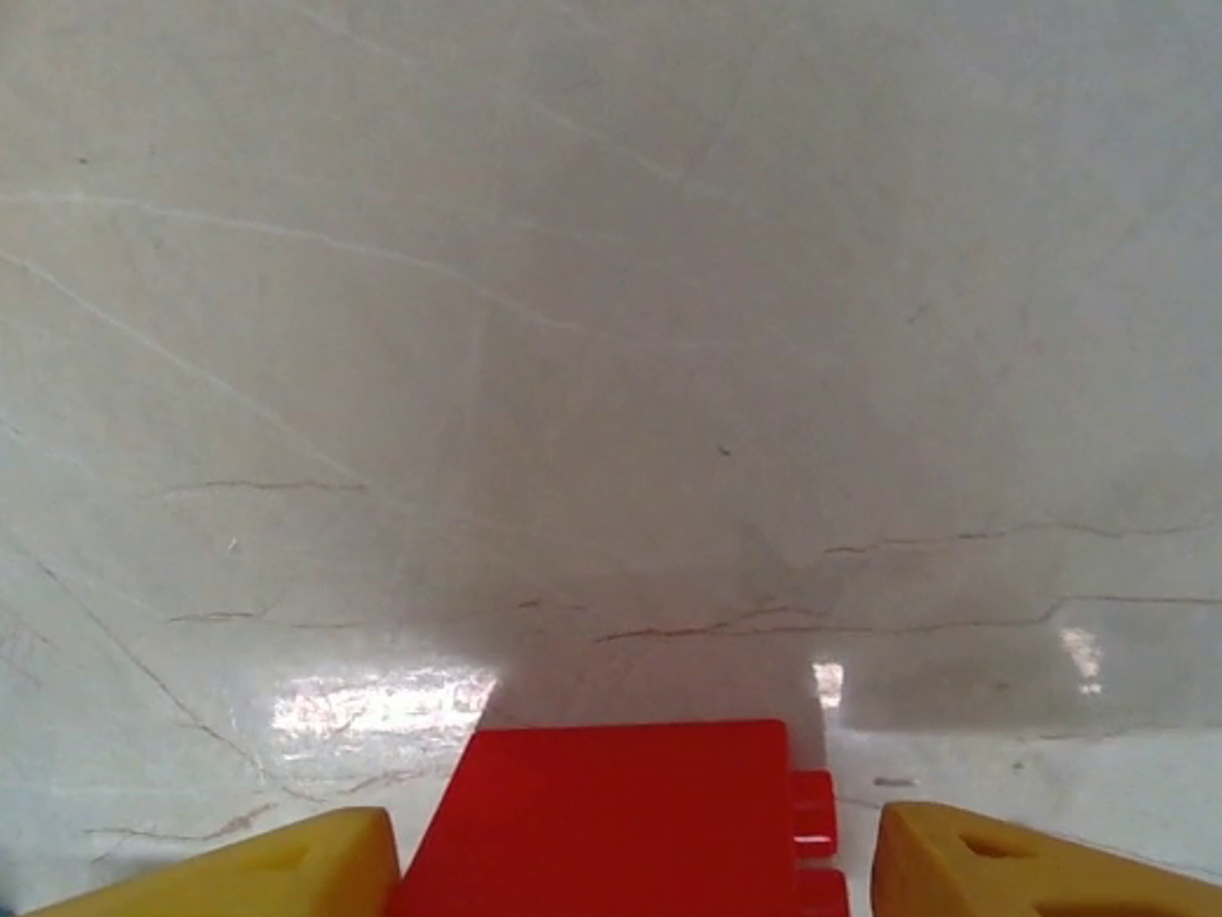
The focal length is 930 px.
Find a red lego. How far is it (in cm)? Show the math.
Location: (607, 906)
Endpoints: (395, 895), (844, 895)
Span in the image = 844 - 395 = 449 px
Actual span ≈ 4.3 cm
Distance from the camera = focal length * actual span / span in the image = 930 * 4.3 / 449 = 8.9 cm
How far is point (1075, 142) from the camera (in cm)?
8.4
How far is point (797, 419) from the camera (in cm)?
9.6
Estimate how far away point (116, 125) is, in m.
0.094
